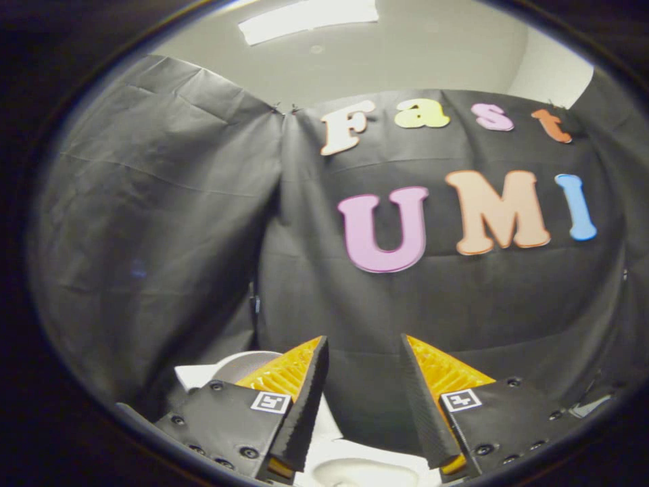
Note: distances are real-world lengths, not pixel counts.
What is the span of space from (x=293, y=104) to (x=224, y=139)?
537 mm

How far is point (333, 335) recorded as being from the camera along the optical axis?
0.659 m

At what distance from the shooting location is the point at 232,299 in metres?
0.718

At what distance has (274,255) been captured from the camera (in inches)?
31.92

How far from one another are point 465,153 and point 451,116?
0.247m

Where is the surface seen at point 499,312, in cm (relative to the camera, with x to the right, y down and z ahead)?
(48.4, 22.4, 45.3)

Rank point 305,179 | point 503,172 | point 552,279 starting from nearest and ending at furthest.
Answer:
point 552,279 < point 503,172 < point 305,179

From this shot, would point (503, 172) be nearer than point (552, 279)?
No

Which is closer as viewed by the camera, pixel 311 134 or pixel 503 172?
pixel 503 172

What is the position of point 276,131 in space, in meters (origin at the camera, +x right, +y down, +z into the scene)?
(-0.270, -0.635, 0.963)

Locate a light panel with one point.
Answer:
[309,17]

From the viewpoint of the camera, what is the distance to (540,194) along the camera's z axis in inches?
17.05

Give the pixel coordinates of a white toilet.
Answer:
(352, 467)

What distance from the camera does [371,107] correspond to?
0.802m

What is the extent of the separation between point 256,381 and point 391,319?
1.952ft

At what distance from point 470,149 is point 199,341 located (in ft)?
3.820

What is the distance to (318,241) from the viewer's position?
0.780 metres

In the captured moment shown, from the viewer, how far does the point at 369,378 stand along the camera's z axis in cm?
56.5

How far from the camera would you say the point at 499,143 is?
0.532 m
